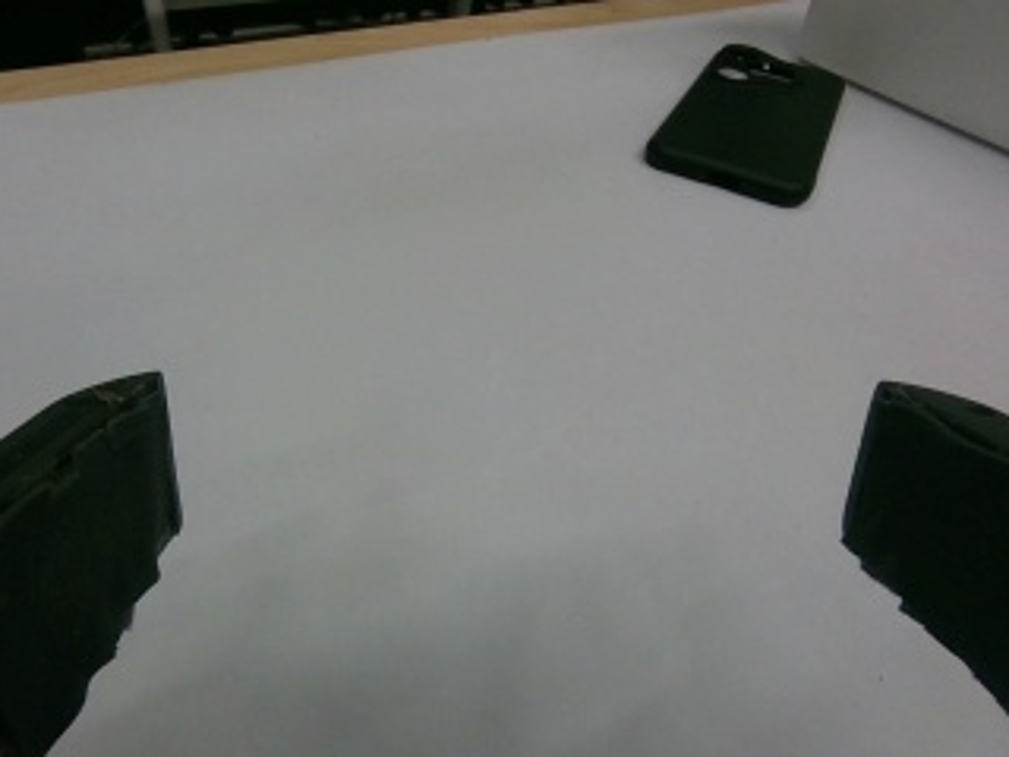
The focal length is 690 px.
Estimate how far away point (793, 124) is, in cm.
34.5
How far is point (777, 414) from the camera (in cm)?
21.3
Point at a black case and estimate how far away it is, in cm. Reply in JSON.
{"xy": [745, 124], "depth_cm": 33.9}
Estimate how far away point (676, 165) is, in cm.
31.4
